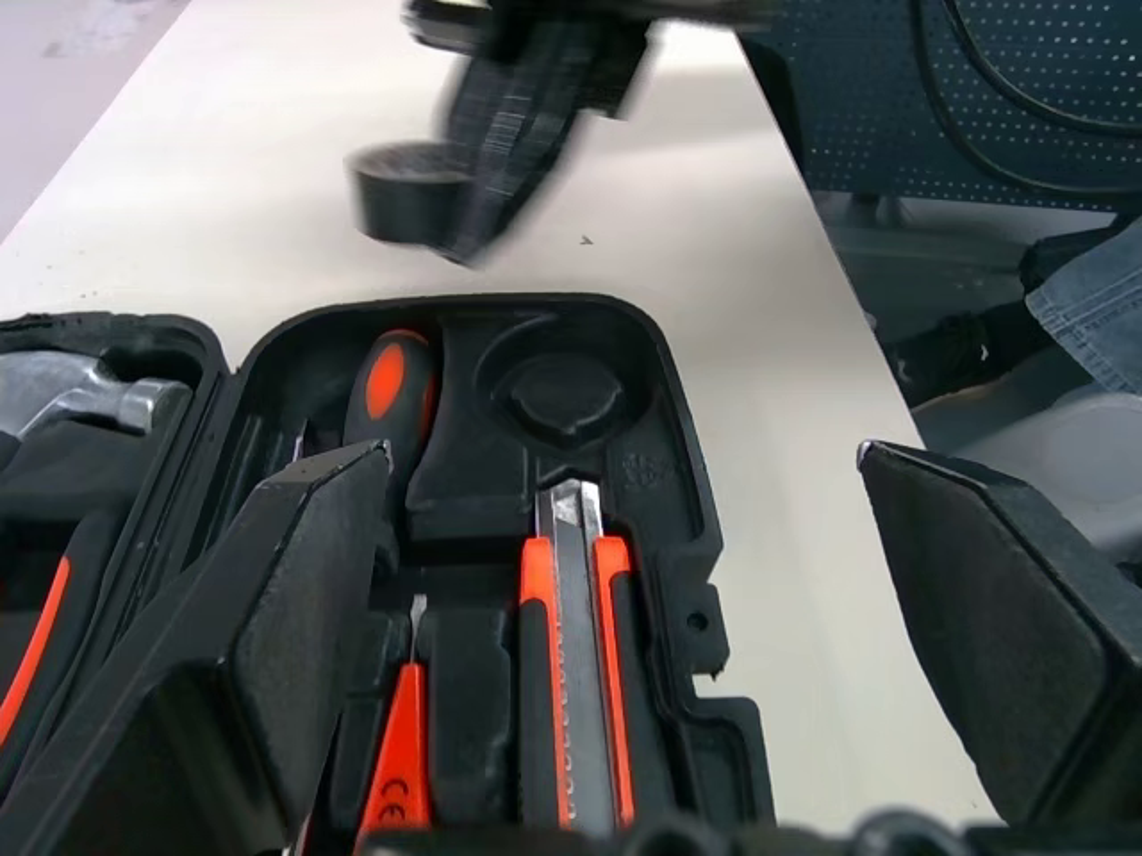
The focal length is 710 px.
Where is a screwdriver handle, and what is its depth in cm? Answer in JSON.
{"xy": [395, 387], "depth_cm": 21.7}
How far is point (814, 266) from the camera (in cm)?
29.0
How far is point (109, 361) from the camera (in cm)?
23.5
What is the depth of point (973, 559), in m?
0.077
